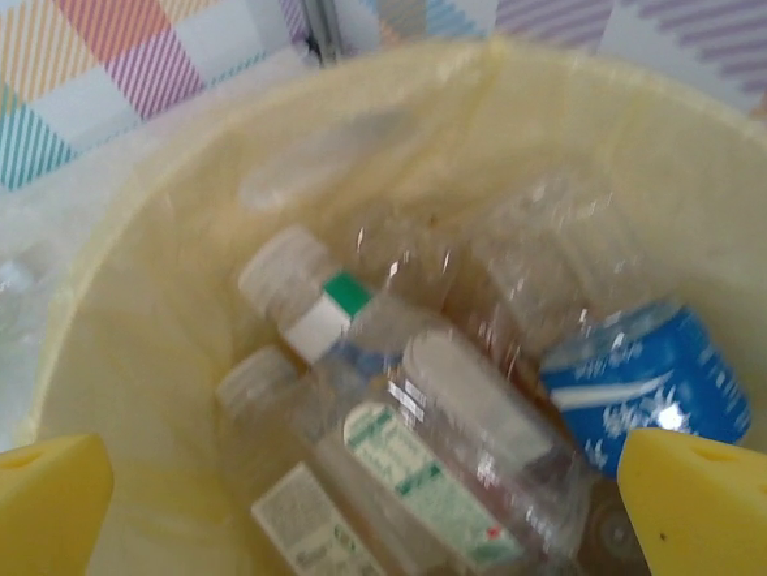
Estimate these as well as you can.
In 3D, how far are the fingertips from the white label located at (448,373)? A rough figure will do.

12 cm

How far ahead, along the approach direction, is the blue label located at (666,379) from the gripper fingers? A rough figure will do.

7 cm

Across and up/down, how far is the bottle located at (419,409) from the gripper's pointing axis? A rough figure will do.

right: 2 cm / down: 6 cm

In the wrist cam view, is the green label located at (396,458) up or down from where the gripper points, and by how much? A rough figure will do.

down: 8 cm

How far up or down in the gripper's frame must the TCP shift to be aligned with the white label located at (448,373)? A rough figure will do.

down: 6 cm

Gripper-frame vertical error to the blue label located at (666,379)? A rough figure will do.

down: 4 cm

